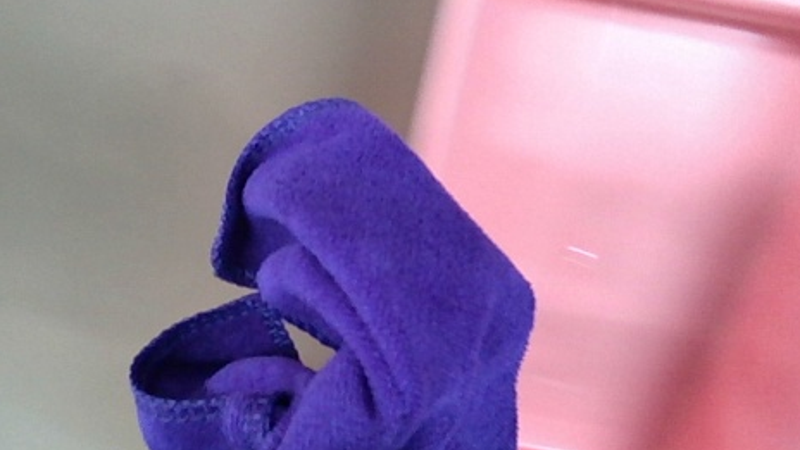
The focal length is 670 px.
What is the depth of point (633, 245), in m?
0.404
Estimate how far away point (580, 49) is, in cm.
36.3
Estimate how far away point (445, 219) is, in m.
0.148
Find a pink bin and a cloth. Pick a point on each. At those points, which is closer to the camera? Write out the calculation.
Pink bin: at (661, 137), depth: about 37.9 cm
Cloth: at (357, 252), depth: about 14.0 cm
Compare the depths: 14.0 < 37.9
Closer to the camera: cloth
